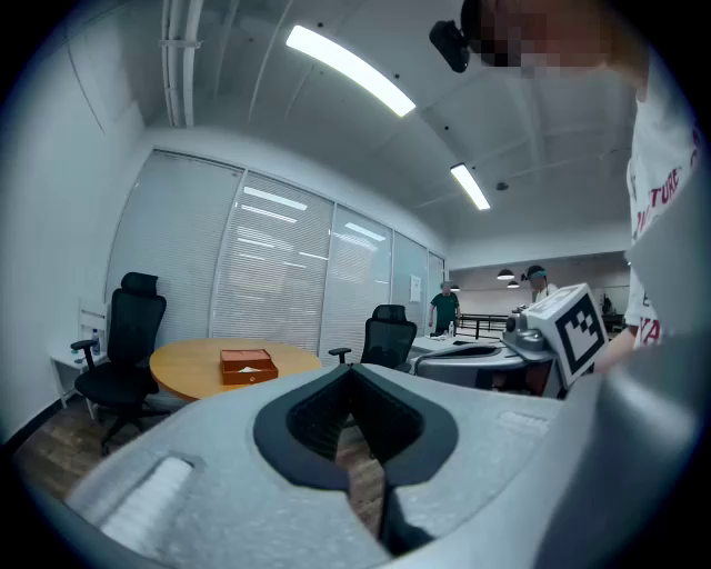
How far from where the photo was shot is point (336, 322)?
1954 millimetres

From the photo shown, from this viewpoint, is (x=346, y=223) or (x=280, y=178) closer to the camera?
(x=280, y=178)

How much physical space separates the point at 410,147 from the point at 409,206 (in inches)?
44.06

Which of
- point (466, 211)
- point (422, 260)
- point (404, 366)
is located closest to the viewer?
point (404, 366)

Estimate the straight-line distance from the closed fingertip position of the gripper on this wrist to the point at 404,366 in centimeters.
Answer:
123.7

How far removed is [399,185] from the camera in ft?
9.705

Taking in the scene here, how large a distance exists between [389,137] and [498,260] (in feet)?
11.383

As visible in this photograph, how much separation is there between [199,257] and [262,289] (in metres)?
0.663

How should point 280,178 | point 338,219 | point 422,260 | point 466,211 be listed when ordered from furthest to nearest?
point 466,211
point 422,260
point 338,219
point 280,178

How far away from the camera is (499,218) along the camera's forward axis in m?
3.261

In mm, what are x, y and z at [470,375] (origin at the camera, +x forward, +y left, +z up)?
(113, -97, -78)

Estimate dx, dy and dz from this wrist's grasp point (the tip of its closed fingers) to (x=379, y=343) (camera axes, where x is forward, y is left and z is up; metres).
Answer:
(1.440, -0.232, -0.546)

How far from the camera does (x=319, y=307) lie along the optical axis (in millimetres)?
1848

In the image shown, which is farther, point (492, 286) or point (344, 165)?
point (492, 286)

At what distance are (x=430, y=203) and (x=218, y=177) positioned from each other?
12.633 feet

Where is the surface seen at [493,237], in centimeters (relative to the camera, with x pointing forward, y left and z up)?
(331.9, -338.8, 109.0)

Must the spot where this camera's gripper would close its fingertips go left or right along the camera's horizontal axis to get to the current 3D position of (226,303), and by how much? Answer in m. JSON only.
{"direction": "left", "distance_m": 1.165}

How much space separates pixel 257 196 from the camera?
58.86 inches

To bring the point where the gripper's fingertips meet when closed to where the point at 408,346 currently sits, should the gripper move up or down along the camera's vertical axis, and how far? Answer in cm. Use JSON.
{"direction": "down", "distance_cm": 51.3}

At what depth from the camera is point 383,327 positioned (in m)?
1.582

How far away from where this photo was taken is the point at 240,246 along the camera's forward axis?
4.580 feet

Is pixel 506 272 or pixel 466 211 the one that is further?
pixel 506 272

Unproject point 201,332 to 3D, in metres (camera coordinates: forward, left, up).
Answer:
(1.143, 1.350, -0.451)

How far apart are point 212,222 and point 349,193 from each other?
174.7 centimetres

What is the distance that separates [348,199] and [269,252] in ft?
4.361

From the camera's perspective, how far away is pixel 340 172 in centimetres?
217.0

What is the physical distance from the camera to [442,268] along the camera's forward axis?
12.540 ft
